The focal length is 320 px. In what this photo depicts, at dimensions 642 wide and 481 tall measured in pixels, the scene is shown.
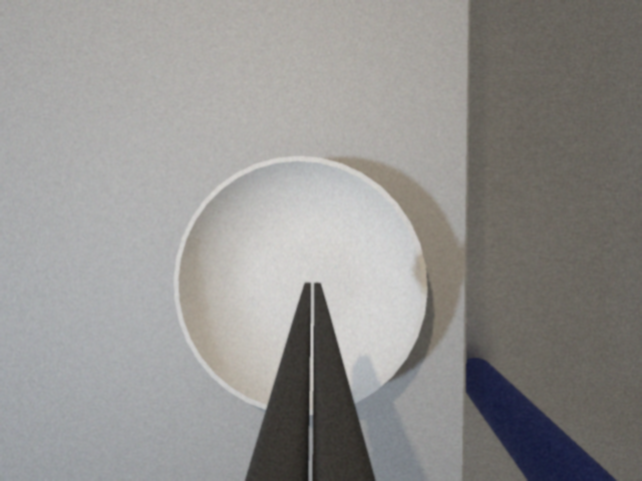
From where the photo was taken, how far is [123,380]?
0.804ft

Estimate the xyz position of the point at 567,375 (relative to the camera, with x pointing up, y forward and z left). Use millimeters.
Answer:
(-319, 758, -583)

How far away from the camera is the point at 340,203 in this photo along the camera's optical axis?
0.21 meters

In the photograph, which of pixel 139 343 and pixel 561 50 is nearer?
pixel 139 343

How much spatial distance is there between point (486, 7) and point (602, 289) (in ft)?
2.44

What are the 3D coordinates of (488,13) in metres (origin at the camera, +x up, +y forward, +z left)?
(0.570, 0.804, -0.419)

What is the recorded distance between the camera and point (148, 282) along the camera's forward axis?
0.24 meters

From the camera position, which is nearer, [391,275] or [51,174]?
[391,275]

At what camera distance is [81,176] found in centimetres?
25.5

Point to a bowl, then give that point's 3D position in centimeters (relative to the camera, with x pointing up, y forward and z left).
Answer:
(285, 249), at (-0.6, 22.6, 2.5)

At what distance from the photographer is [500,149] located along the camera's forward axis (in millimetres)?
792

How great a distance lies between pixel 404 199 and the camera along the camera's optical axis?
8.66 inches

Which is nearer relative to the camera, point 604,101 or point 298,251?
point 298,251

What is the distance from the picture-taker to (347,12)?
229 millimetres

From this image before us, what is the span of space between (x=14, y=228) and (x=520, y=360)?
94.0 cm

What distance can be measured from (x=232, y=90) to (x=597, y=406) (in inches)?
39.64

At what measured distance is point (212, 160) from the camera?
0.24 m

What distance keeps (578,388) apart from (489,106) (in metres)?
0.71
